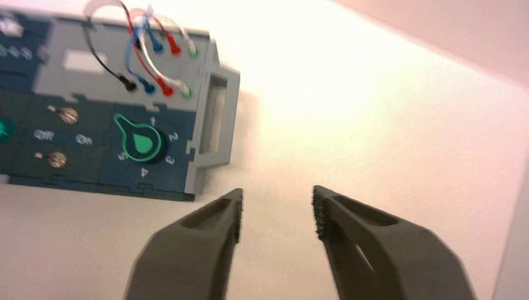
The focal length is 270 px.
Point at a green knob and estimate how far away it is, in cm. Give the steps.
Pixel: (142, 139)
Edge pixels: (130, 157), (142, 124)
Span in pixels = √((142 − 130)² + (157 − 124)²) = 35 px
Actual span ≈ 4.0 cm
Depth = focal length × actual span / span in pixels = 270 × 4.0 / 35 = 30.9 cm
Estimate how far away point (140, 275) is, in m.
0.069
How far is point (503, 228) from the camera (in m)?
0.413
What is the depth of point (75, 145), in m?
0.312
